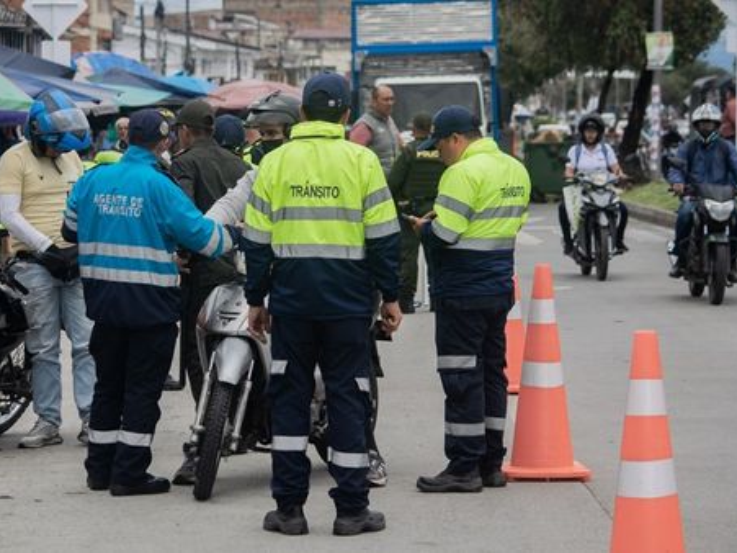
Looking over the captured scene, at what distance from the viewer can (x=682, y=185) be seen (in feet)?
62.0

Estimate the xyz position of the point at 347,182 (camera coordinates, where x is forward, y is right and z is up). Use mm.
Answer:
(8328, -87, 385)

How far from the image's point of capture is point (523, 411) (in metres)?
9.68

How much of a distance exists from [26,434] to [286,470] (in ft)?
10.2

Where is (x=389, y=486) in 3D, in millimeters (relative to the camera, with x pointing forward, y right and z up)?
(9496, 99, -981)

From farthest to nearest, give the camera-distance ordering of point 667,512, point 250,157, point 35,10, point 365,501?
point 35,10, point 250,157, point 365,501, point 667,512

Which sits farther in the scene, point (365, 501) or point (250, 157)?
point (250, 157)

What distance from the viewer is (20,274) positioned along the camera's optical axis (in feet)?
35.3

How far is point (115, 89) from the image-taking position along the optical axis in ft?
108

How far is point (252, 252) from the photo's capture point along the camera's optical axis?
8430mm

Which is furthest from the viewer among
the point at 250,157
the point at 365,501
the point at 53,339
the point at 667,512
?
the point at 250,157

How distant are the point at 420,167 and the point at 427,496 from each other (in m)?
8.19

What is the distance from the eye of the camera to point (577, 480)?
958cm

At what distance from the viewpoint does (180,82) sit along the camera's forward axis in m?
40.8

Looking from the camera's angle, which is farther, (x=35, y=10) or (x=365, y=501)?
(x=35, y=10)

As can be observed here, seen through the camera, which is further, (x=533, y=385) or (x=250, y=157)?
(x=250, y=157)

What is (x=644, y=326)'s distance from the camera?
55.5ft

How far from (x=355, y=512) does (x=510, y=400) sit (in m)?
4.27

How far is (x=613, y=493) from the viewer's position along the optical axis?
30.4 feet

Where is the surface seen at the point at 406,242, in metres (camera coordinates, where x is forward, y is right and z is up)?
(17.88, 0.33, 0.29)

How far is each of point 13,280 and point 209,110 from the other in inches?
53.6

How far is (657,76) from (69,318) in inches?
1281

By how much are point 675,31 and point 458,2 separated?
22534 mm
